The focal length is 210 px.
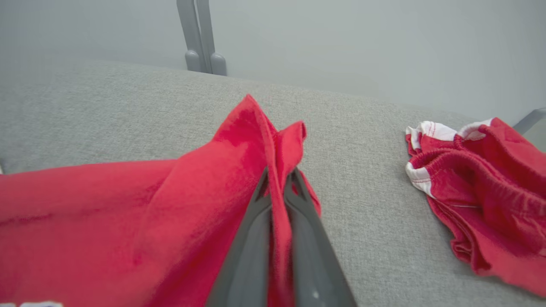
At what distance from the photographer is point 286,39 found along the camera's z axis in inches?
20.12

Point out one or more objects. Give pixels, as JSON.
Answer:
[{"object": "red cloth", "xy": [239, 170]}]

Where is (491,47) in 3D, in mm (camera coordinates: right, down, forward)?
(508, -243, 457)

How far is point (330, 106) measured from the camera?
26.4cm

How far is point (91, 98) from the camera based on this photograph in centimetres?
22.5

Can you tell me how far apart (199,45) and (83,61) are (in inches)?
12.62

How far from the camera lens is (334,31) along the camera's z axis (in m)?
0.482

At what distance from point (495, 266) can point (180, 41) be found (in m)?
0.675

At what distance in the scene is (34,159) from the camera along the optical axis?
6.69 inches

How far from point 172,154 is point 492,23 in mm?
672

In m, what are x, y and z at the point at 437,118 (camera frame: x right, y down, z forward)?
(0.215, -0.044, 0.269)

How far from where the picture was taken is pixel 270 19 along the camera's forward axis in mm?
481

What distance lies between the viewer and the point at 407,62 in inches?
20.29

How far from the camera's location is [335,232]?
0.157 meters

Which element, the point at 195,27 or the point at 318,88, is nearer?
the point at 195,27

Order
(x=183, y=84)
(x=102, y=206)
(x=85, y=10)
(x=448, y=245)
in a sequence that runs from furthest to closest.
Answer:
(x=85, y=10), (x=183, y=84), (x=448, y=245), (x=102, y=206)

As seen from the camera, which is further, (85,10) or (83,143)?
(85,10)

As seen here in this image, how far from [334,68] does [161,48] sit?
0.470 meters
